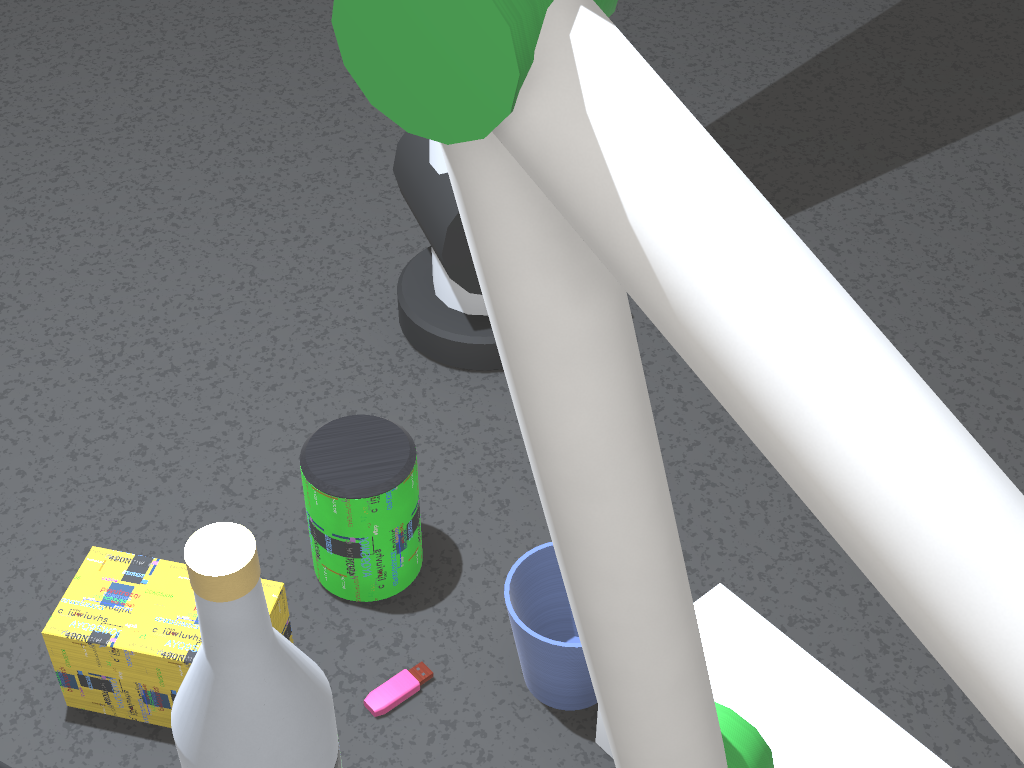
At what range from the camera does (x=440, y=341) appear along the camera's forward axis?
112.6cm

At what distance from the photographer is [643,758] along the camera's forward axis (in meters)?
0.605

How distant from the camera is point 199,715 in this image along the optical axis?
65.8 centimetres

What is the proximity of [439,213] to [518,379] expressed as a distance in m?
0.567

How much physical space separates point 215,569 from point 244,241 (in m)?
0.697

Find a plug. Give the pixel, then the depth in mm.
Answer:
(397,689), 911 mm

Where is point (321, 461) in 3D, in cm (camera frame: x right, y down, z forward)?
(-12.0, 4.9, 91.5)

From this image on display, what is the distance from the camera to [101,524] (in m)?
1.022

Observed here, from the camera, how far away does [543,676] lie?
884mm

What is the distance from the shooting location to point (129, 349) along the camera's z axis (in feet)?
3.799

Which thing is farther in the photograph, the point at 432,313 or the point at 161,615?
the point at 432,313

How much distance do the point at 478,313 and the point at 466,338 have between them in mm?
28

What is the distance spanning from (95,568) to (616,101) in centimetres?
59.6

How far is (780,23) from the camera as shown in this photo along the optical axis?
1.544 metres

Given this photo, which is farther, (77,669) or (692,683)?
(77,669)

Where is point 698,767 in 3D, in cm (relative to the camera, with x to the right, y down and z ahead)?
(7.8, 16.1, 61.2)

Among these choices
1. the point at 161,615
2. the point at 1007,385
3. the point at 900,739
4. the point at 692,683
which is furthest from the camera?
the point at 1007,385

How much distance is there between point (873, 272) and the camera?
48.56 inches
